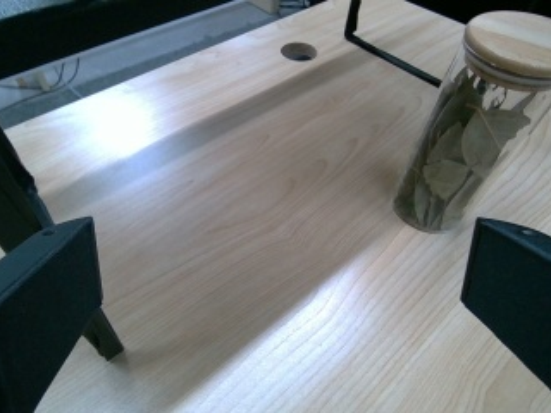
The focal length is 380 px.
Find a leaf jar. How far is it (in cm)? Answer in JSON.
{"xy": [524, 54], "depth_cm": 21.2}
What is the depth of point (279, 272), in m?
0.304
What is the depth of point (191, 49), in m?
1.563
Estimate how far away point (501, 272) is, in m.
0.083
